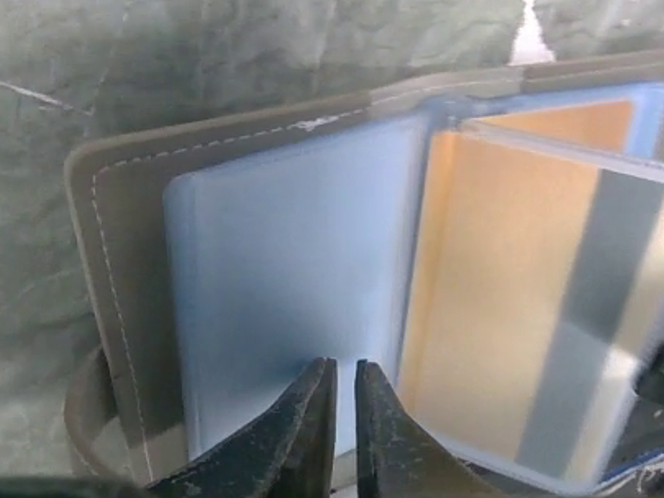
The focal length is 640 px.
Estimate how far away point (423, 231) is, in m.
0.145
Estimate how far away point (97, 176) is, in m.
0.108
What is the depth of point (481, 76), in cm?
14.5
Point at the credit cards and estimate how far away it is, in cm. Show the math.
Location: (504, 308)
Endpoints: (415, 270), (657, 338)
Apparent span = sqrt((657 - 415)^2 + (338 - 270)^2) = 251 px
True span: about 5.5 cm
Depth = focal length * true span / apparent span = 640 * 5.5 / 251 = 14.0 cm
